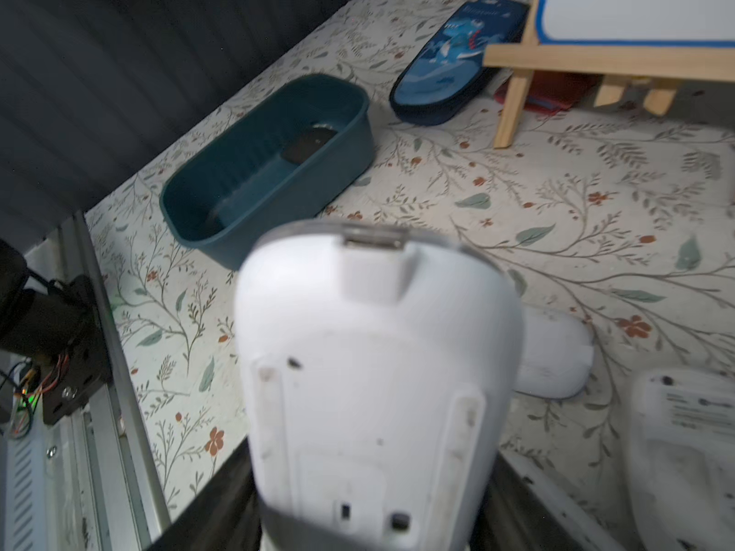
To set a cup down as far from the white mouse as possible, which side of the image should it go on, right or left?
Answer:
Left.
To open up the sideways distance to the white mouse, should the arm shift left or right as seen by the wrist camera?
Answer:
Left.
